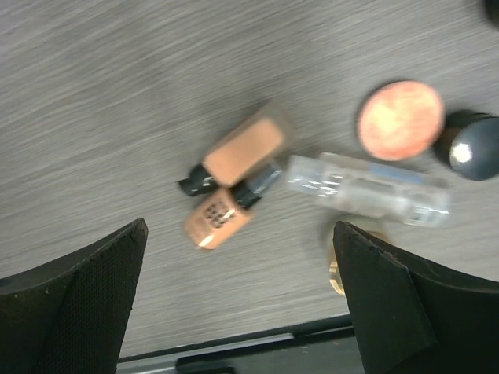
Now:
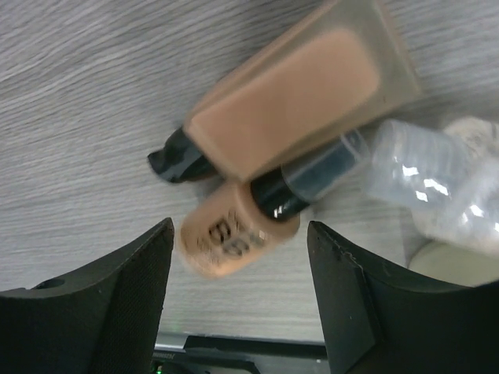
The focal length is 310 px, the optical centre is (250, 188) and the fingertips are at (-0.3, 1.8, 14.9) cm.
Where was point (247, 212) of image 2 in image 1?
[228, 202]
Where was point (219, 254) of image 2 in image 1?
[208, 224]
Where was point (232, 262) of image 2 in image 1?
[215, 230]
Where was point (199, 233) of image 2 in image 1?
[197, 215]
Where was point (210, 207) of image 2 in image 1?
[207, 201]
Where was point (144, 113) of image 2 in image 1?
[172, 163]
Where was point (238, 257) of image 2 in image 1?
[219, 226]
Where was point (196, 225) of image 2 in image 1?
[196, 212]
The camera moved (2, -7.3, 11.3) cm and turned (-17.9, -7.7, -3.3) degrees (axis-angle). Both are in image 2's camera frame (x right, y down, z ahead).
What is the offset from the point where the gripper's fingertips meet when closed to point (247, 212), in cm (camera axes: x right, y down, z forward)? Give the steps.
Same point in image 1: (228, 202)
Lens distortion: small
Corrected for the turn = (228, 202) rotated by (17.9, 7.7, 3.3) degrees = (272, 103)
Parallax in y = 103 - 212 = -109 px
Pixels from centre = 103 - 188 = -85 px
Depth = (focal length * move down - pixels from centre * move ahead) / parallax = (310 * (-7.3) - (-85) * 11.3) / (-109) = (-2263 - (-960.5)) / (-109) = -1302.5 / (-109) = 11.9 cm
Right of the camera = (x - centre x) * depth / focal length = (247 - 250) * 11.9 / 310 = -0.1 cm
Down from the camera = (y - centre y) * depth / focal length = (212 - 188) * 11.9 / 310 = 0.9 cm
Offset = (right, down, depth) - fingertips = (-0.1, 0.9, 11.9) - (-0.3, 1.8, 14.9) = (0.2, -0.9, -3.0) cm
Between the fingers? no
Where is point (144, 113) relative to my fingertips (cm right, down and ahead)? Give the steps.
Same point in image 1: (172, 163)
Lens distortion: small
Corrected for the turn = (172, 163) rotated by (17.9, 7.7, 3.3) degrees = (216, 58)
Parallax in x = 216 - 144 = 72 px
Pixels from centre = 216 - 250 = -34 px
Depth = (focal length * move right - pixels from centre * move ahead) / parallax = (310 * 2 - (-34) * 11.3) / 72 = (620 - (-384.2)) / 72 = 1004.2 / 72 = 13.9 cm
Right of the camera = (x - centre x) * depth / focal length = (144 - 250) * 13.9 / 310 = -4.8 cm
Down from the camera = (y - centre y) * depth / focal length = (113 - 188) * 13.9 / 310 = -3.4 cm
Offset = (right, down, depth) - fingertips = (-4.8, -3.4, 13.9) - (-0.3, 1.8, 14.9) = (-4.5, -5.2, -1.0) cm
Between the fingers? no
